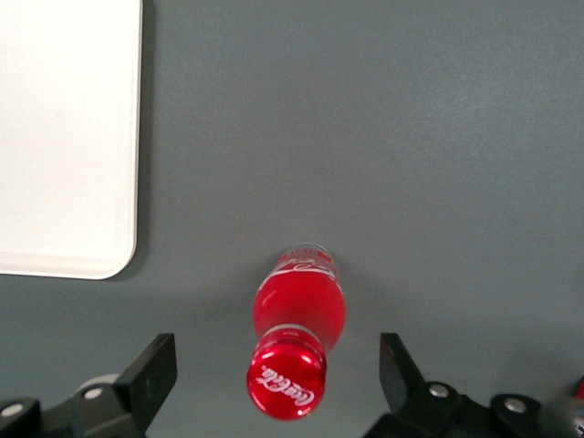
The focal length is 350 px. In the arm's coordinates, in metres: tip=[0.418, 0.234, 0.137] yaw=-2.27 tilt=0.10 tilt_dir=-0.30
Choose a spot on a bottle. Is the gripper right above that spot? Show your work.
Bottle: at (297, 345)
Going straight down, the gripper lands at: (274, 340)
Gap right in the picture ≈ 0.012 m
Gap up in the picture ≈ 0.005 m
Picture right, in the arm's axes = (cos(yaw), sin(yaw)) = (cos(-2.27), sin(-2.27)) = (-0.644, -0.765)
Picture up, in the arm's axes = (-sin(yaw), cos(yaw)) = (0.765, -0.644)
Move = gap right × picture right + gap up × picture up = 0.012 × (-0.644, -0.765) + 0.005 × (0.765, -0.644) = (-0.004, -0.012) m
Goal = tip + move = (0.418, 0.234) + (-0.004, -0.012) = (0.414, 0.222) m
Distance to move = √((-0.004)² + (-0.012)²) = 0.013 m
Lined up (within 0.02 m)? 0.013 < 0.02, so yes
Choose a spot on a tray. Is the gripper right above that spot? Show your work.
Tray: at (63, 138)
Going straight down, the gripper lands at: (274, 340)
Gap right in the picture ≈ -0.193 m
Gap up in the picture ≈ 0.120 m
Picture right, in the arm's axes = (cos(yaw), sin(yaw)) = (cos(-2.27), sin(-2.27)) = (-0.644, -0.765)
Picture up, in the arm's axes = (-sin(yaw), cos(yaw)) = (0.765, -0.644)
Move = gap right × picture right + gap up × picture up = -0.193 × (-0.644, -0.765) + 0.120 × (0.765, -0.644) = (0.216, 0.070) m
Goal = tip + move = (0.418, 0.234) + (0.216, 0.070) = (0.634, 0.304) m
Distance to move = √(0.216² + 0.070²) = 0.227 m
Lined up (within 0.02 m)? 0.227 ≥ 0.02, so no
